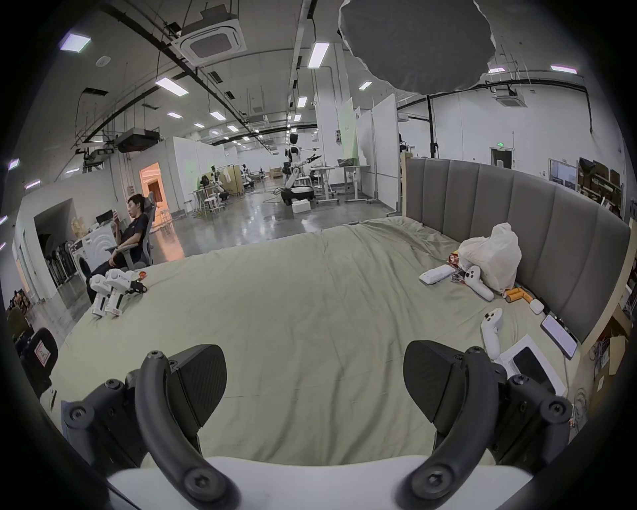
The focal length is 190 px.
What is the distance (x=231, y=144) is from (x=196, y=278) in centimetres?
713.2

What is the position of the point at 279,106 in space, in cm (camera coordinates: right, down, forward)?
(-146.7, -555.0, 551.8)

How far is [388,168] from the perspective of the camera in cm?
256.4

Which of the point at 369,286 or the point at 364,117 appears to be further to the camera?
the point at 364,117

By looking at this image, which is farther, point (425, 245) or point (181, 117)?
point (181, 117)

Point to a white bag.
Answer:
(493, 252)

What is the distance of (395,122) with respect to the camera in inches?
76.68

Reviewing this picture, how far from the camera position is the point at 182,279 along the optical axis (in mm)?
683

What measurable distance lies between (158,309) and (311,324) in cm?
56.8

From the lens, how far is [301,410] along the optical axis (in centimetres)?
25.0

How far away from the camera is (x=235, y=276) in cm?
66.1

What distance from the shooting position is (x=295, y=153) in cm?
343.6

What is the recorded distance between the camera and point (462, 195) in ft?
1.92

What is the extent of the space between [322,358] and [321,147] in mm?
5700

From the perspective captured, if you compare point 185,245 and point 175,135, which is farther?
point 175,135

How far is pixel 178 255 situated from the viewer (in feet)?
7.88

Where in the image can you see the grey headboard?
[516, 214]

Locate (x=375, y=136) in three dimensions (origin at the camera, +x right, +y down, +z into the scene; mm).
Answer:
(965, -2047, 2733)

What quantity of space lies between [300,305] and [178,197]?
679.3cm
